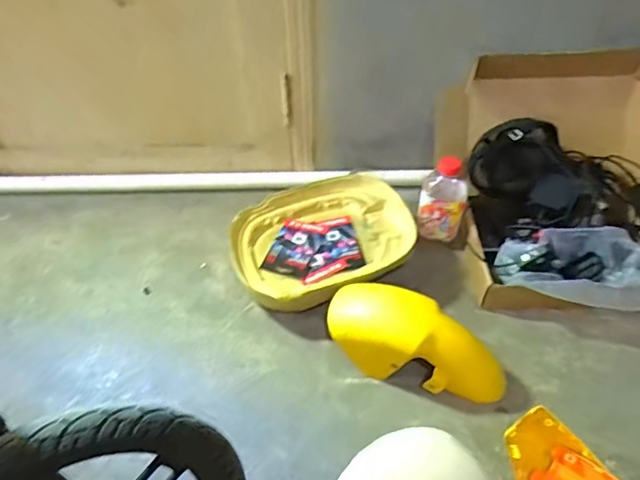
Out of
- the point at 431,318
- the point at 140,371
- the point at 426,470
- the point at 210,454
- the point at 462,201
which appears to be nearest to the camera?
the point at 426,470

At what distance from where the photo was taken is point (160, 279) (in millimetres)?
1087

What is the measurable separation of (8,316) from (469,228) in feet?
3.217

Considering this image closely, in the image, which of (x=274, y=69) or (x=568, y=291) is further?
(x=274, y=69)

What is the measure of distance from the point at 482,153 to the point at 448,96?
0.471 feet

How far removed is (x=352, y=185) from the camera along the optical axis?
1.132 meters

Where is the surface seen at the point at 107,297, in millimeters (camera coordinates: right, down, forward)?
(-445, 119, 1050)

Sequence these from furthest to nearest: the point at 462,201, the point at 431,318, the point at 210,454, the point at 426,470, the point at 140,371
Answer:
the point at 462,201
the point at 140,371
the point at 431,318
the point at 210,454
the point at 426,470

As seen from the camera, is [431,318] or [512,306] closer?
[431,318]

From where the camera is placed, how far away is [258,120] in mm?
1172

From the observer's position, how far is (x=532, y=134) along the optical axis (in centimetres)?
102.2

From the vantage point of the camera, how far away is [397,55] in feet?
3.632

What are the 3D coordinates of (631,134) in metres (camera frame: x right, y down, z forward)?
(0.688, -0.232, 1.109)

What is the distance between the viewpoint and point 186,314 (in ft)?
3.400

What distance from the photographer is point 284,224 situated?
43.55 inches

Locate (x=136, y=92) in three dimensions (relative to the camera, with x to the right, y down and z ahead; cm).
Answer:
(-43.0, -34.5, 117.5)

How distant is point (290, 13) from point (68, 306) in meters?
0.750

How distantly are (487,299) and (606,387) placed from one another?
0.254 metres

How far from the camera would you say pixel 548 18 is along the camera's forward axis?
1105mm

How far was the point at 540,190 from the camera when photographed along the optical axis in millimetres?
1042

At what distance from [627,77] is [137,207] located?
112.7 centimetres

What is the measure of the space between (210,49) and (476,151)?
2.361ft

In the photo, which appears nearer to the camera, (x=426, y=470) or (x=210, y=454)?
(x=426, y=470)
